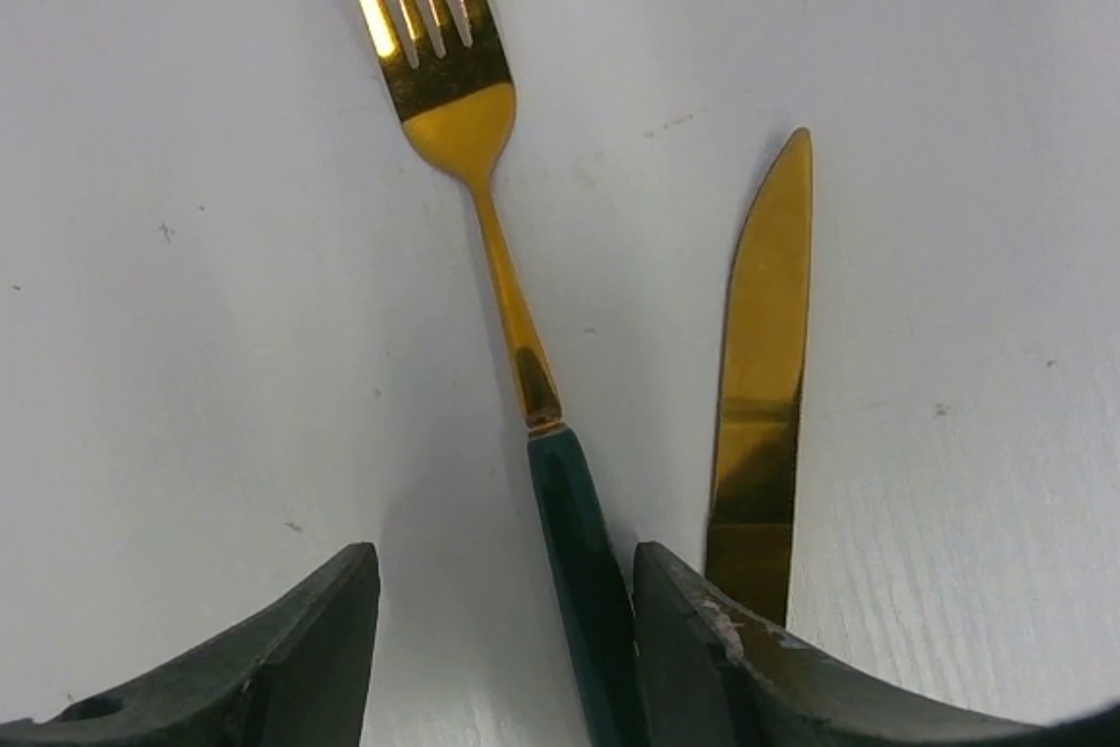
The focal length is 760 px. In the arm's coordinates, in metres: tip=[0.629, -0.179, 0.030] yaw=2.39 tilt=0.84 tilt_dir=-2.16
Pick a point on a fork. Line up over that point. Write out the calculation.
Fork: at (551, 464)
Spot straight below the gripper: (506, 554)
Gap right in the picture ≈ 0.010 m
Gap up in the picture ≈ 0.019 m
Picture right, in the arm's axes = (cos(yaw), sin(yaw)) = (cos(2.39), sin(2.39)) = (-0.731, 0.683)
Picture up, in the arm's axes = (-sin(yaw), cos(yaw)) = (-0.683, -0.731)
Move = gap right · picture right + gap up · picture up = 0.010 · (-0.731, 0.683) + 0.019 · (-0.683, -0.731) = (-0.020, -0.007) m
Target = tip + move = (0.629, -0.179) + (-0.020, -0.007) = (0.609, -0.186) m
Distance to move = √((-0.020)² + (-0.007)²) = 0.021 m
Lined up already (within 0.02 m)? 0.021 ≥ 0.02, so no
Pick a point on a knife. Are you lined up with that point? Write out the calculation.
Knife: at (761, 425)
Spot straight below the gripper: (506, 554)
Gap right in the picture ≈ 0.050 m
Gap up in the picture ≈ 0.026 m
Picture right, in the arm's axes = (cos(yaw), sin(yaw)) = (cos(2.39), sin(2.39)) = (-0.731, 0.683)
Picture up, in the arm's axes = (-sin(yaw), cos(yaw)) = (-0.683, -0.731)
Move = gap right · picture right + gap up · picture up = 0.050 · (-0.731, 0.683) + 0.026 · (-0.683, -0.731) = (-0.054, 0.015) m
Target = tip + move = (0.629, -0.179) + (-0.054, 0.015) = (0.575, -0.164) m
Distance to move = √((-0.054)² + 0.015²) = 0.056 m
Lined up (within 0.02 m)? 0.056 ≥ 0.02, so no
